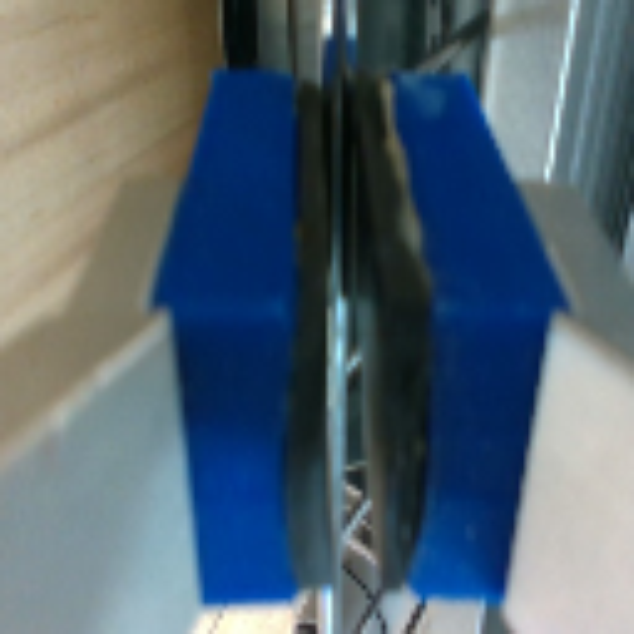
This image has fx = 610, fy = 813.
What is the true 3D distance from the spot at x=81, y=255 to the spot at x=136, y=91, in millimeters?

35

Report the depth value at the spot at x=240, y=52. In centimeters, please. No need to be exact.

19

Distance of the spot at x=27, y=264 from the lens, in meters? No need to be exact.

0.15

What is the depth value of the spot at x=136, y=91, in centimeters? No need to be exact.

16

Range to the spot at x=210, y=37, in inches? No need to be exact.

7

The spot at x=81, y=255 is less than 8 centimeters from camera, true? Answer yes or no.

No

